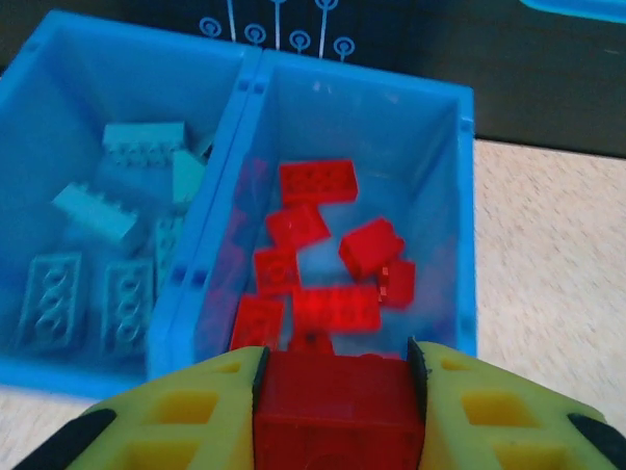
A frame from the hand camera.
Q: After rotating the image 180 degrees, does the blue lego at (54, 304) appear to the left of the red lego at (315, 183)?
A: no
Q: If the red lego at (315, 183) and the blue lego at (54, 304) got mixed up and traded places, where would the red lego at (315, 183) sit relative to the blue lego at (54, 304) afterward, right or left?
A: left
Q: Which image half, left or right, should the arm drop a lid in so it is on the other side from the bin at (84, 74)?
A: right
